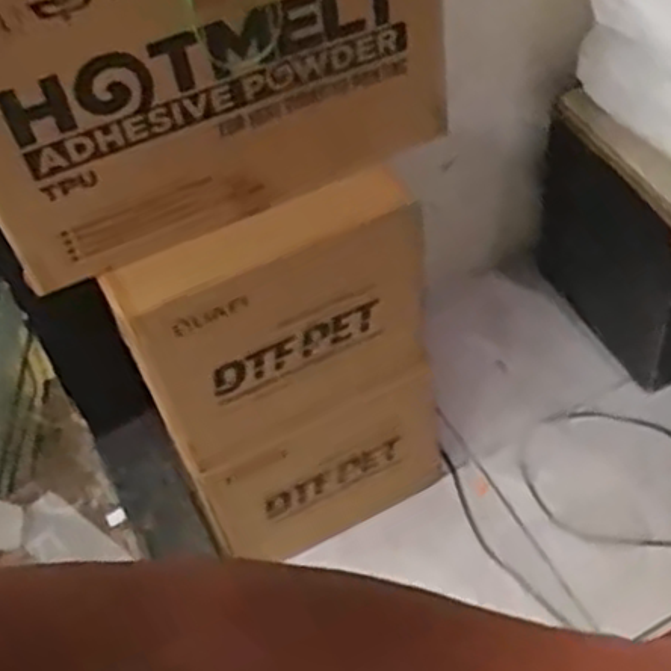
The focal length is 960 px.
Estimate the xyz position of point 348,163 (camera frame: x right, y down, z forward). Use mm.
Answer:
(19, -209, 1181)

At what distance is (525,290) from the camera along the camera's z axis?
1.73 meters

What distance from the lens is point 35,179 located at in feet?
3.32

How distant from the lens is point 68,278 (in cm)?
110.4

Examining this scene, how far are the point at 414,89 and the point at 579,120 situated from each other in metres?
0.48

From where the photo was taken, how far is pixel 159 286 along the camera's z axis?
1.15m

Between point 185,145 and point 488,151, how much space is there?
771 mm

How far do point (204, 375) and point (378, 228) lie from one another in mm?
283

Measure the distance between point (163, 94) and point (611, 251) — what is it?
88.3cm

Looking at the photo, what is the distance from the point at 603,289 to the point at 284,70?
80.5 cm

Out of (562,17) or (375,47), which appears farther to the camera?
(562,17)

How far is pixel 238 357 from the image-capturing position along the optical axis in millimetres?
1207

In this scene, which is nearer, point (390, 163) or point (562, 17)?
point (390, 163)

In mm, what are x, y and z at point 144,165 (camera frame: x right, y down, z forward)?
(-198, -179, 1054)

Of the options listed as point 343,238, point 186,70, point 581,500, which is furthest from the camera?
point 581,500

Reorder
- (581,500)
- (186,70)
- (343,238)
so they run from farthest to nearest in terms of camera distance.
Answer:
(581,500) → (343,238) → (186,70)

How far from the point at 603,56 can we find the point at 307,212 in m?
0.56

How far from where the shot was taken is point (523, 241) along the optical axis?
68.63 inches

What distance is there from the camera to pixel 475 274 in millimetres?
1748

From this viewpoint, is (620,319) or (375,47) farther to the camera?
(620,319)

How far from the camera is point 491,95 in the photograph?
1.63m

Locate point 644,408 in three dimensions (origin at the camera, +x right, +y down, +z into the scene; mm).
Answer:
(543, 128, 1621)

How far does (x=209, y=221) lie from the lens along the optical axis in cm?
114.1
